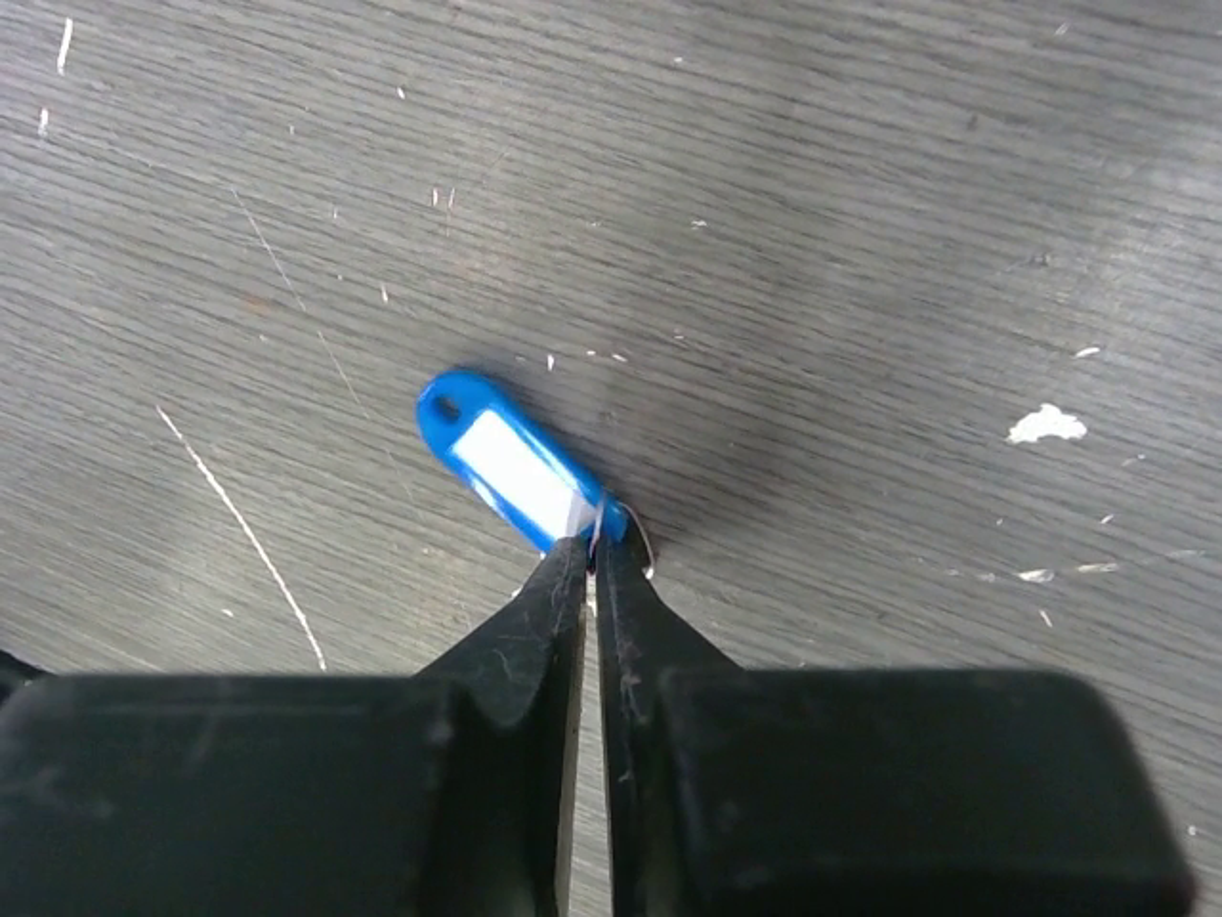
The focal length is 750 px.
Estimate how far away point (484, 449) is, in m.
0.146
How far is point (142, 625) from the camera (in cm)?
22.0
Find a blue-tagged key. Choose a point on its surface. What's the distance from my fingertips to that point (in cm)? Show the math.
Where the fingertips would meet: pixel (589, 557), depth ≈ 14.9 cm
Blue-tagged key: pixel (472, 428), depth ≈ 14.5 cm
Forward = object depth - fingertip depth = 14.5 - 14.9 = -0.4 cm
Right of the fingertips ≈ -2.3 cm
Down from the fingertips ≈ -2.5 cm
Distance = sqrt(forward^2 + right^2 + down^2) = sqrt((-0.4)^2 + (-2.3)^2 + (-2.5)^2) = 3.4 cm
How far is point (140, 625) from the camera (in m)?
0.220
